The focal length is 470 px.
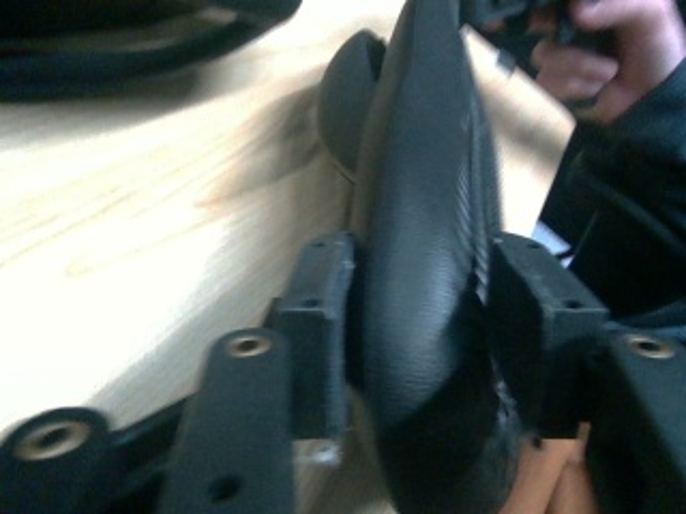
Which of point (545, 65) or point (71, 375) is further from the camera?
point (545, 65)

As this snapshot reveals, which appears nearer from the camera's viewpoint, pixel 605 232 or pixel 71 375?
pixel 71 375

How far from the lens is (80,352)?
129mm

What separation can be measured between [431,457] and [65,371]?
0.096 metres

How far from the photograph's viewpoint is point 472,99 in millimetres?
140

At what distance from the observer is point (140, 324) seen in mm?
140

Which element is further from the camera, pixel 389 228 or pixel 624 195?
pixel 624 195

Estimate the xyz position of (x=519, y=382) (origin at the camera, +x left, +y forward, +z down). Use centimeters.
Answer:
(-3.2, 8.1, 2.3)

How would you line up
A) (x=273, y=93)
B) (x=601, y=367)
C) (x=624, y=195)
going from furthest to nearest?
(x=624, y=195), (x=273, y=93), (x=601, y=367)

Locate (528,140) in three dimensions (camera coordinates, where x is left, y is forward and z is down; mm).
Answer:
(-156, 380, -98)

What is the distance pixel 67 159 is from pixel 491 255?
0.475 feet

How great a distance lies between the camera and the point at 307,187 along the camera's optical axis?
0.694 feet

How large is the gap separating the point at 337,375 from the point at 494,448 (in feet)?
0.123

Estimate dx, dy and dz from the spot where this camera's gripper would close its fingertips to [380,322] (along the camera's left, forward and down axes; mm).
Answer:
(11, -21, 5)

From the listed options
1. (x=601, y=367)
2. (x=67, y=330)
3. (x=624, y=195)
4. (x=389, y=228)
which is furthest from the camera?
(x=624, y=195)

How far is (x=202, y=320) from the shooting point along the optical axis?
15.0 cm

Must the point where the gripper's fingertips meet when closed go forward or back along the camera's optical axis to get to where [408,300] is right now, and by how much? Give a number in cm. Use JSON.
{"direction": "back", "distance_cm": 1.9}

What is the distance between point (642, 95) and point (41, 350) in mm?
354

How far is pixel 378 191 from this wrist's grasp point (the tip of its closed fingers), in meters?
0.026

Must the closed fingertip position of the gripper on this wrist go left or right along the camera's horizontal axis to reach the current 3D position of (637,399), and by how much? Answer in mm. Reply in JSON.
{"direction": "right", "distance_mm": 19}

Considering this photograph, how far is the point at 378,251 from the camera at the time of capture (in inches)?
3.96

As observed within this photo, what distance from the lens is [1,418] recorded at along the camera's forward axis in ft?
0.371

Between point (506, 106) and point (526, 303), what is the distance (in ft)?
1.227

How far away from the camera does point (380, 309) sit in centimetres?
9.3

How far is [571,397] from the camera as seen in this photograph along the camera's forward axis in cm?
7.4

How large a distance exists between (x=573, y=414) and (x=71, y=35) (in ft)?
0.760

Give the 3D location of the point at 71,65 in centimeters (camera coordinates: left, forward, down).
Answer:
(9.8, 17.6, -7.0)
